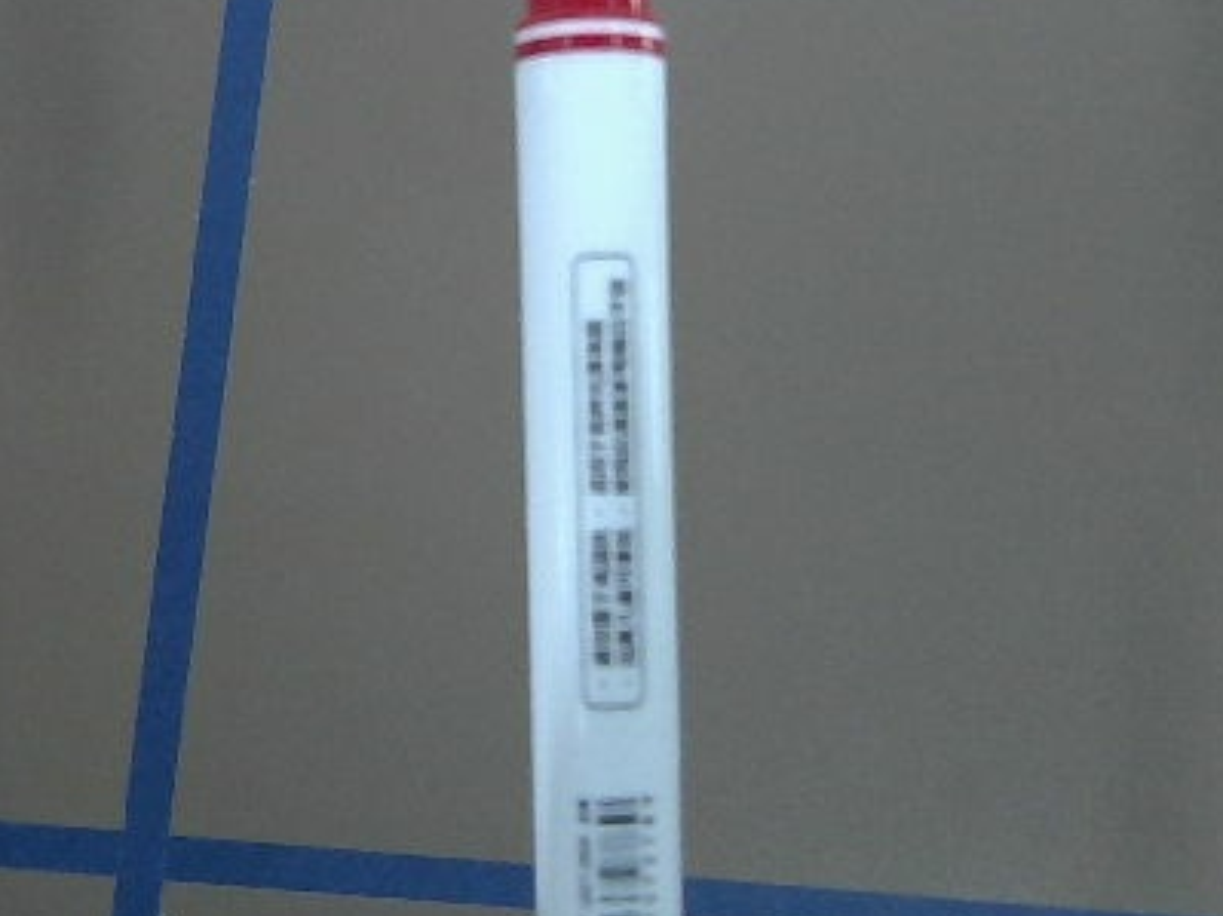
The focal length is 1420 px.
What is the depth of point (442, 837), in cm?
31.6
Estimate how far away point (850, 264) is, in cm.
32.7
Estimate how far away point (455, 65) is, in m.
0.319
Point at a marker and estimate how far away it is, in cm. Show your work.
Location: (590, 35)
Edges: (528, 479), (669, 476)
Apparent size = sqrt((669 - 528)^2 + (479 - 476)^2) = 141 px
Real size: about 1.3 cm
Distance from the camera = focal length * real size / apparent size = 1420 * 1.3 / 141 = 13.1 cm
